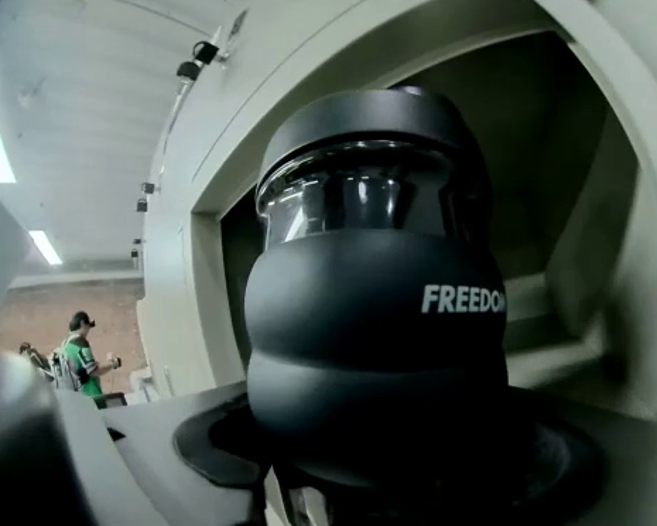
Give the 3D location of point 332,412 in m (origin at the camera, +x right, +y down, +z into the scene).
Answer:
(-0.001, 0.047, 0.060)

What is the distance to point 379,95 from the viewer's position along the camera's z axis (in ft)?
0.229

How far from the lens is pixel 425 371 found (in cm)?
5.7

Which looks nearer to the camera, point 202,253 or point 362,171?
point 362,171

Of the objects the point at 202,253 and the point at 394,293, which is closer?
the point at 394,293

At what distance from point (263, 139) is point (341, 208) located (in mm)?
78

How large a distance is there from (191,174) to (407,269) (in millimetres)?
223

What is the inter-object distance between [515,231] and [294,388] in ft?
1.395

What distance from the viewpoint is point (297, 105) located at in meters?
0.095

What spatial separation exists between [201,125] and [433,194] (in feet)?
0.788

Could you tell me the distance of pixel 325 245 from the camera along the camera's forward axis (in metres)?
0.067

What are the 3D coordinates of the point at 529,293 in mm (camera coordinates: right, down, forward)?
(356, 52, 275)

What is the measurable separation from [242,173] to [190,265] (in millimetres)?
95

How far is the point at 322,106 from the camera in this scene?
0.077 m

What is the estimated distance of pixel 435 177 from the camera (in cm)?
6.9

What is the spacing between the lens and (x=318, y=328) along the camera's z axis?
0.206ft

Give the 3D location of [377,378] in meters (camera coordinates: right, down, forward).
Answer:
(0.014, 0.035, 0.058)

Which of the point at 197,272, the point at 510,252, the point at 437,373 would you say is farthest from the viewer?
the point at 510,252

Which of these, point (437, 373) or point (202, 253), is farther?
point (202, 253)

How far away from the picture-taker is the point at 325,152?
0.076 m

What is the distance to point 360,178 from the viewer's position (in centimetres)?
7.2

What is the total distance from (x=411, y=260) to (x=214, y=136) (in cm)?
18.1

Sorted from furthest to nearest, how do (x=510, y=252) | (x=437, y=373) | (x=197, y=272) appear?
(x=510, y=252)
(x=197, y=272)
(x=437, y=373)
